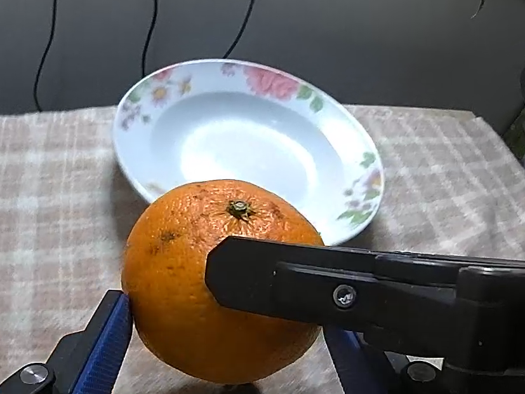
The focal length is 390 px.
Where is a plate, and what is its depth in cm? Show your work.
Location: (191, 121)
Opposite edges: (116, 111), (383, 176)
Apparent size = √((383 - 116)² + (176 - 111)²) = 275 px
Physical size ≈ 17.7 cm
Distance from the camera = focal length × physical size / apparent size = 390 × 17.7 / 275 = 25.1 cm
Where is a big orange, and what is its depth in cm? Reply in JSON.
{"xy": [219, 345], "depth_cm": 10.4}
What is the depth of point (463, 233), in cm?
27.1
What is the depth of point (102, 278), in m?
0.194
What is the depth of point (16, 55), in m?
0.355
